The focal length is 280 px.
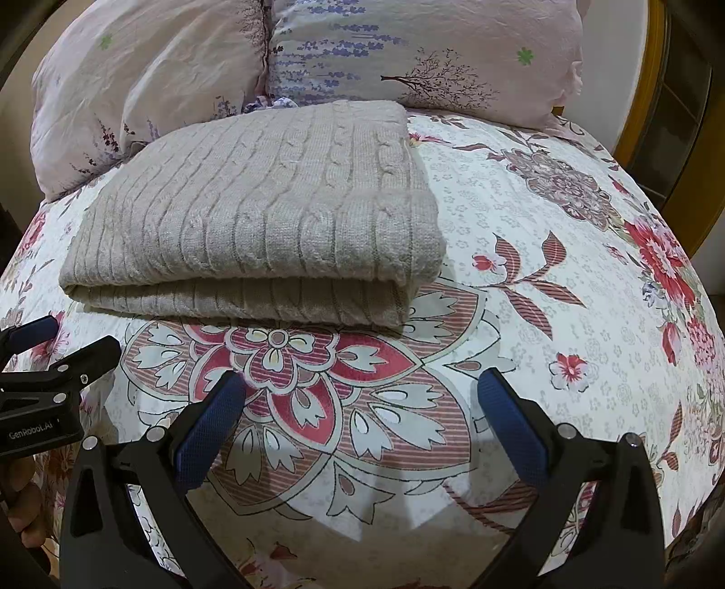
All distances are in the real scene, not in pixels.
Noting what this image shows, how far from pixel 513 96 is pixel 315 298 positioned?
360 mm

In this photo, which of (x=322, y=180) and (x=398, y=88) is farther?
(x=398, y=88)

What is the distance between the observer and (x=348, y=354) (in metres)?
0.119

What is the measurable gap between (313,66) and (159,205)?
0.266m

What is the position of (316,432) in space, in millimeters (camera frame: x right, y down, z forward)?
(-18, 54, 100)

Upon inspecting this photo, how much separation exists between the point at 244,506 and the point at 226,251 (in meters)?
0.102

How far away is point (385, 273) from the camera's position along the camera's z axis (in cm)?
9.6

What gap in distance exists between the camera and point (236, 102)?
10.02 inches

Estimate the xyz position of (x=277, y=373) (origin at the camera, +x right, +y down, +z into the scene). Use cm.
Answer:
(-3.7, 3.4, 11.4)

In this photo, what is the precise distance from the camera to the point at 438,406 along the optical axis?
0.343 feet

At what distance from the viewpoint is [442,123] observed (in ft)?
0.879

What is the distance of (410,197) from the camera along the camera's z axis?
10.0 cm

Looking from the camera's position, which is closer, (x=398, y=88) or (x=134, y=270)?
(x=134, y=270)

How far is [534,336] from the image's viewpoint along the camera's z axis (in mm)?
120

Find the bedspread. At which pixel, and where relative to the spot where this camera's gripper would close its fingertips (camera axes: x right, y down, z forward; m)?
(567, 272), offset (0.129, -0.051, 0.014)

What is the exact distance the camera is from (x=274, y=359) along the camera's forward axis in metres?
0.118
